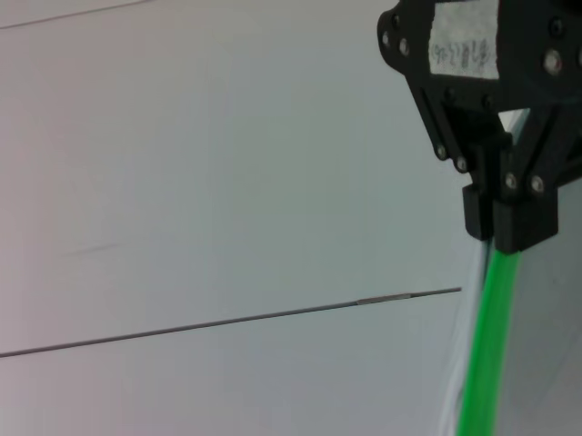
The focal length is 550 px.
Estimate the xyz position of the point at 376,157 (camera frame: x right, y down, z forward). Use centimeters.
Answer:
(8.5, -5.8, 51.1)

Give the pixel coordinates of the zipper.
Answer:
[484,355]

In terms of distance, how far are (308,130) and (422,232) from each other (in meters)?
0.144

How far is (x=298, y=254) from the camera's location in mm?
495

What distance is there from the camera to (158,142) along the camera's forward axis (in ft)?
1.792

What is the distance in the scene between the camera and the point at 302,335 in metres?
0.477

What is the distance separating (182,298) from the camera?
19.70 inches

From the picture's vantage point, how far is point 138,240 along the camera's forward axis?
52.1 cm

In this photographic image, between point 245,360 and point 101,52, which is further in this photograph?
point 101,52

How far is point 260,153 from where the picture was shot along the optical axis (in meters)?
0.527

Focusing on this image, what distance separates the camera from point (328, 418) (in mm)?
457

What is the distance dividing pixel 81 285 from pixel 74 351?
0.059 metres

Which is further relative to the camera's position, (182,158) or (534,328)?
(182,158)

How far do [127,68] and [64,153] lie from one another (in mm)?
108

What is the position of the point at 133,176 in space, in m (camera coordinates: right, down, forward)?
(-0.147, -0.043, 0.540)

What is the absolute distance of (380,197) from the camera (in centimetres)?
50.0

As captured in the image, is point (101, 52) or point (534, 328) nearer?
point (534, 328)

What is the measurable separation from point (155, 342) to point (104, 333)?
49 millimetres
